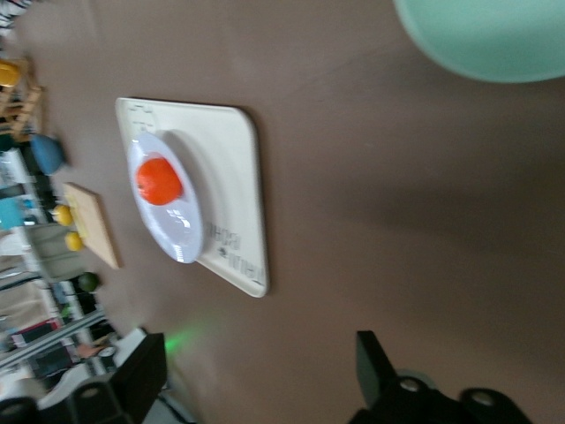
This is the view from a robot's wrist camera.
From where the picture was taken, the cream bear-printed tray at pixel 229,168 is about 45.0 centimetres away.
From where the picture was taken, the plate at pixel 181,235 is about 61.6 centimetres away.
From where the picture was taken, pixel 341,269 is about 36.8 centimetres away.
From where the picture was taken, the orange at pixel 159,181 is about 50.8 centimetres away.
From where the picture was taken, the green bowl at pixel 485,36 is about 19.3 centimetres away.
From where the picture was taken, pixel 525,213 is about 22.6 centimetres away.
